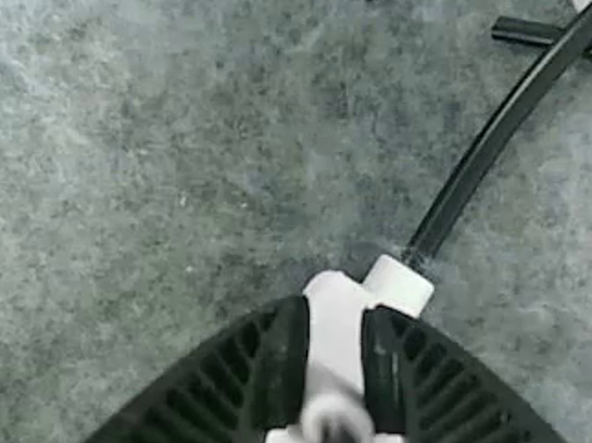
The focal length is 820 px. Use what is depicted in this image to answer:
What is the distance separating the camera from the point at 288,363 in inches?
4.63

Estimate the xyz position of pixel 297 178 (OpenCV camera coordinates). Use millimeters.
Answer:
(0, -8, 152)

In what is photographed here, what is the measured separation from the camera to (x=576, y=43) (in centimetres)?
14.5

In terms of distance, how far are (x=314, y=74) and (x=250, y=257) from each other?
0.117ft

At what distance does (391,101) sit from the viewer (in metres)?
0.15

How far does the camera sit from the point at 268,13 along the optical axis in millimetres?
153

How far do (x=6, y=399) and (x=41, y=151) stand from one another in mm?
44

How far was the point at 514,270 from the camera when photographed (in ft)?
0.49

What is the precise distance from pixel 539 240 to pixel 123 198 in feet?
0.25

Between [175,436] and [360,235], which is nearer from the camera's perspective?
[175,436]

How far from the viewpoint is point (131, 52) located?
0.506ft

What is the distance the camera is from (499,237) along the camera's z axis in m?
0.15

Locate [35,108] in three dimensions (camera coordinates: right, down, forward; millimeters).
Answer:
(-46, -20, 154)

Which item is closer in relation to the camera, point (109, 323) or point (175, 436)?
point (175, 436)

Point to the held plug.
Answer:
(338, 376)

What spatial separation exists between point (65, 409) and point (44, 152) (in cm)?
4.6

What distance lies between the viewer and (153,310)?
153 millimetres
